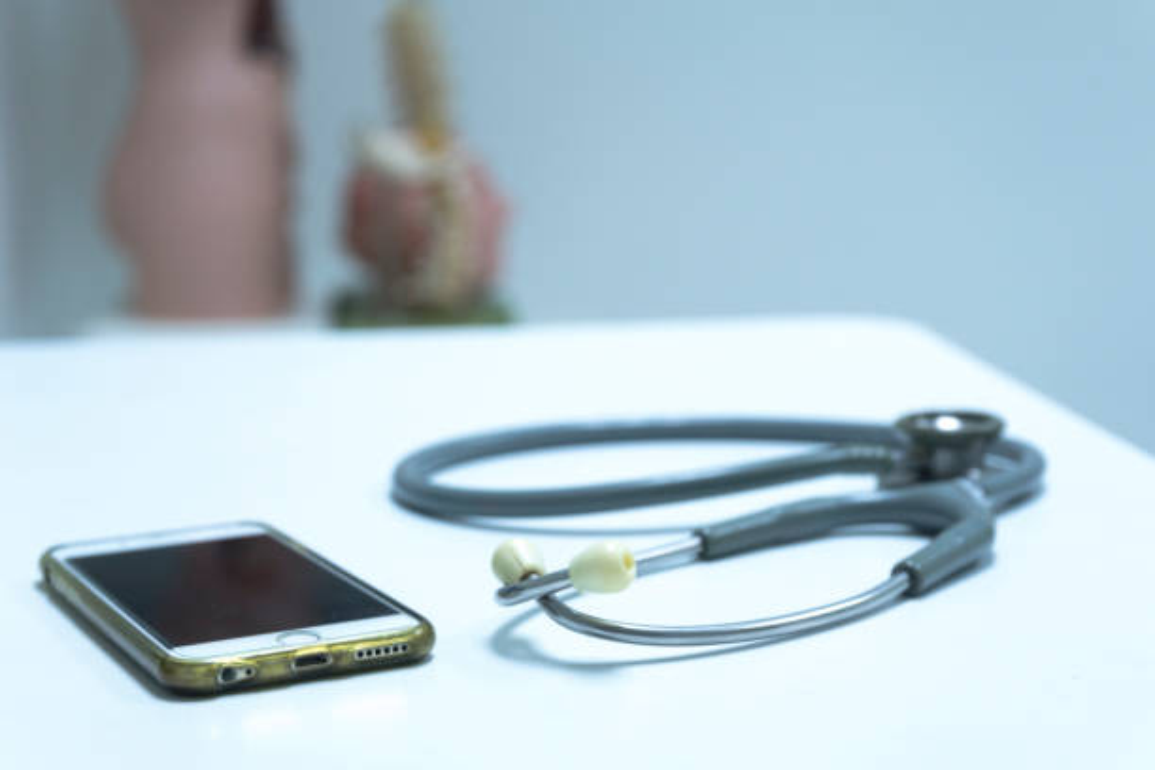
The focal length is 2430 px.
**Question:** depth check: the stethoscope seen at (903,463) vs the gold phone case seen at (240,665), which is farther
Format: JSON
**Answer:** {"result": "stethoscope"}

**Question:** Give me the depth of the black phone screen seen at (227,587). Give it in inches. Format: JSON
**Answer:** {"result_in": 33.6}

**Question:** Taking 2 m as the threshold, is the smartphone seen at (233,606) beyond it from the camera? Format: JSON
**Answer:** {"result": false}

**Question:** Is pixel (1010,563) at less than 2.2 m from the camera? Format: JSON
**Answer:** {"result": true}

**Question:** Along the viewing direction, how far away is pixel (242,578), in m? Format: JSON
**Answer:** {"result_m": 0.865}

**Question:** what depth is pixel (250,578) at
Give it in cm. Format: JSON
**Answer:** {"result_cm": 86.5}

